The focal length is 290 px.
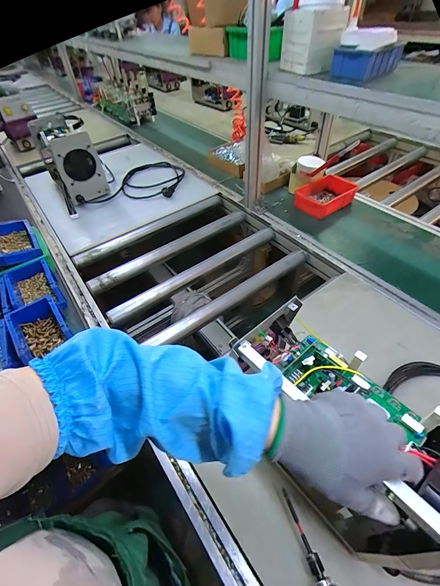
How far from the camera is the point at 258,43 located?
2.168 feet

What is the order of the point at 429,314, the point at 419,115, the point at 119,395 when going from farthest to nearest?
the point at 429,314 > the point at 419,115 > the point at 119,395

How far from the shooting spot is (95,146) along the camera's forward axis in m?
1.555

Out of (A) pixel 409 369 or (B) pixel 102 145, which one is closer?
(A) pixel 409 369

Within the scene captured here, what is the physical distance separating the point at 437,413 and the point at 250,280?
1.777ft

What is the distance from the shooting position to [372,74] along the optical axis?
0.607 m

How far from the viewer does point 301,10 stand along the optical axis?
62.6cm

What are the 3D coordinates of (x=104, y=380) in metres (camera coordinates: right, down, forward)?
(-0.101, 0.076, 0.248)

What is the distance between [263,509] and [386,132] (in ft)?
5.570

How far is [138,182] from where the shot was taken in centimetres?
120.6

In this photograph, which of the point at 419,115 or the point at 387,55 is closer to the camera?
the point at 419,115

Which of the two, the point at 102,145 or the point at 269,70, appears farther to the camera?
the point at 102,145

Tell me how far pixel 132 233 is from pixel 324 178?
0.714m

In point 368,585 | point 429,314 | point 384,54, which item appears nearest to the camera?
point 368,585

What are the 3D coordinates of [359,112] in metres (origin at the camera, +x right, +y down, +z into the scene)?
(0.301, -0.389, 0.615)

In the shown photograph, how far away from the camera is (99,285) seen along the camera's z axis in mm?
851

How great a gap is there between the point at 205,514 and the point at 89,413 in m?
0.357

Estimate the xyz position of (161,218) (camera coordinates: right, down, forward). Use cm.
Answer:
(-21.5, -27.5, 104.9)

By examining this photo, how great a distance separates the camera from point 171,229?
3.553 ft

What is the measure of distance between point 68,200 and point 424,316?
1.222 meters

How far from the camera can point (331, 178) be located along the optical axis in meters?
1.037

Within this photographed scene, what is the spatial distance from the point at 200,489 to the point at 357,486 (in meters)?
0.330

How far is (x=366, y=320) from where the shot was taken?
688 millimetres
